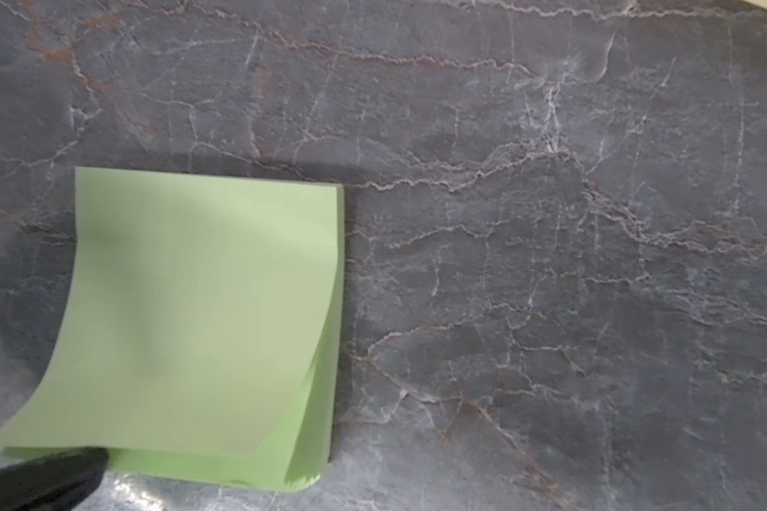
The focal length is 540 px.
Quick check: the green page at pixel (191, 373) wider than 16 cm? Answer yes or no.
no
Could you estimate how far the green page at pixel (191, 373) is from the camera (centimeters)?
Seen from the camera, the green page at pixel (191, 373) lies at a depth of 15.3 cm.
